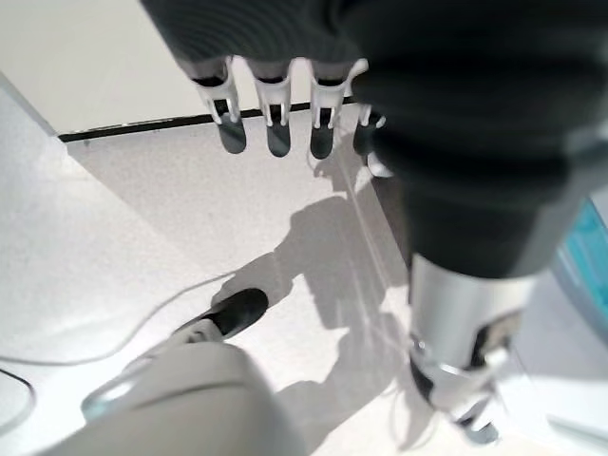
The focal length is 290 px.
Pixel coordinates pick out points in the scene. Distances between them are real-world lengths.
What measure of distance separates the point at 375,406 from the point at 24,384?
0.594m

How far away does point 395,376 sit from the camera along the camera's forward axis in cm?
59.5

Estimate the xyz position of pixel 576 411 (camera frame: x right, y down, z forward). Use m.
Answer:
(0.381, 0.221, 0.408)

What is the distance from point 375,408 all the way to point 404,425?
0.205ft

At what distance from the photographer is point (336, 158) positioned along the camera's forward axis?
770 mm

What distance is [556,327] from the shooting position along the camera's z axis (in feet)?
1.340

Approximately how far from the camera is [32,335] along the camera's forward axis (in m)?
0.487

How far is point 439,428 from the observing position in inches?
22.71

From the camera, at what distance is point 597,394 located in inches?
14.90

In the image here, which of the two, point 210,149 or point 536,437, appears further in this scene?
point 210,149

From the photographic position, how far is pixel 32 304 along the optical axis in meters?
0.501

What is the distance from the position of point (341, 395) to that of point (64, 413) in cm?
45.9

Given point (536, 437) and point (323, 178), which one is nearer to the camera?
point (536, 437)

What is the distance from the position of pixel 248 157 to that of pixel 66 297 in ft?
1.497

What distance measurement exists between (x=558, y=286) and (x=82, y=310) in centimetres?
73.4

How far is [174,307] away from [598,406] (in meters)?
0.650

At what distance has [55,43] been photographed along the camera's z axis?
1.244 ft

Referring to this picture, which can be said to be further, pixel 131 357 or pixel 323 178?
pixel 323 178

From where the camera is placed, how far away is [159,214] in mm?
601

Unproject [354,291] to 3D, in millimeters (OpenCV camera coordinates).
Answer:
(121, 86, 641)

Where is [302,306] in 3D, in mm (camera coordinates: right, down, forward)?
(6, 113, 602)
